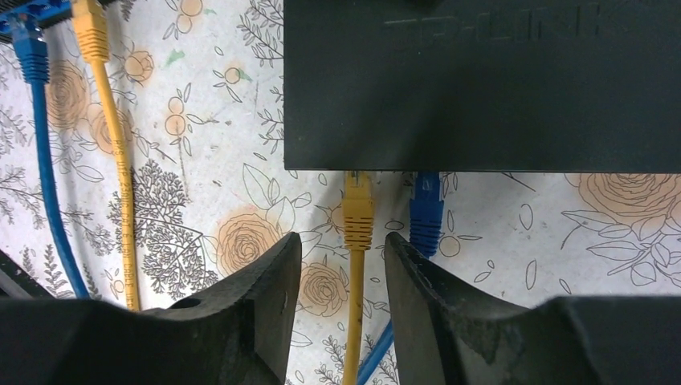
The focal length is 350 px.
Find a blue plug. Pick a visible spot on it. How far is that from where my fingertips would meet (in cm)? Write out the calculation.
Where the fingertips would meet: at (341, 239), depth ≈ 14.9 cm
Blue plug: at (426, 212), depth ≈ 14.3 cm
Ahead = object depth − fingertip depth = 14.3 − 14.9 = -0.6 cm
Right of the fingertips ≈ 3.5 cm
Down from the fingertips ≈ -1.1 cm
Straight-line distance = √(ahead² + right² + down²) = √((-0.6)² + 3.5² + (-1.1)²) = 3.7 cm
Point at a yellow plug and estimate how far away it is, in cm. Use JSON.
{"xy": [358, 210], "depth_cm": 14.2}
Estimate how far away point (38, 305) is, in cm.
3.5
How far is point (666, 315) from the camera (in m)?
0.033
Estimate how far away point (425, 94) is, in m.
0.124
